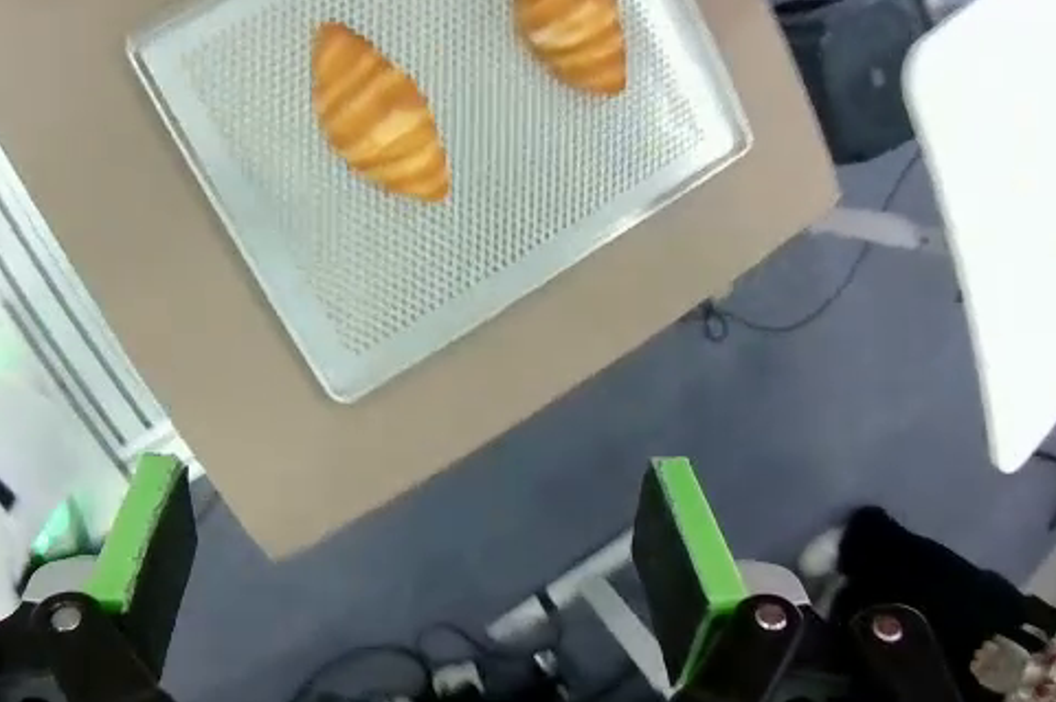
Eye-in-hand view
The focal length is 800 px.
Prompt: Based on real dimensions, which is larger, the croissant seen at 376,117 or the tray seen at 376,281?
[A] the croissant
[B] the tray
Response: [B] the tray

Prompt: On the screen, to get to the croissant, which vertical direction does the tray seen at 376,281 need to take?
[A] down
[B] up
Response: [B] up

